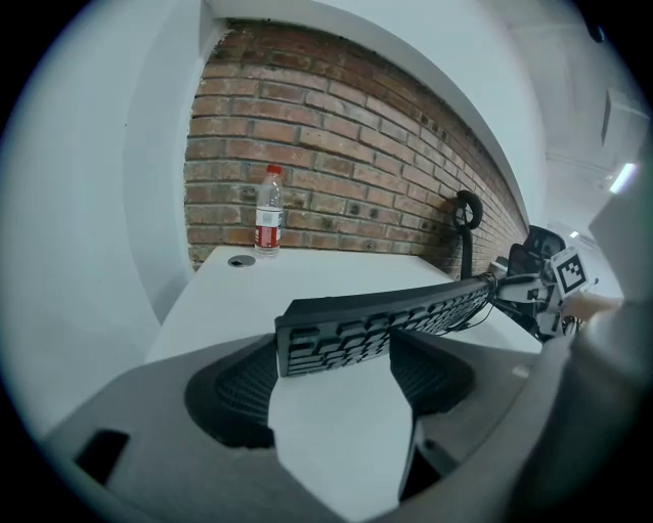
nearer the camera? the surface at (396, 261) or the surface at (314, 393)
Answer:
the surface at (314, 393)
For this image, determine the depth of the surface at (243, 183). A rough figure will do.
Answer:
36 centimetres
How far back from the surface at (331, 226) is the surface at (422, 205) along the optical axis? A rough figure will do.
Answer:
7 centimetres
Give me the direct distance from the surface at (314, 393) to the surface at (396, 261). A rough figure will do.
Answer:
51 centimetres
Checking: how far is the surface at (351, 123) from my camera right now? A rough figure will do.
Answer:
36 centimetres
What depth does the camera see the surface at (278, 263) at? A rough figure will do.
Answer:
38 centimetres
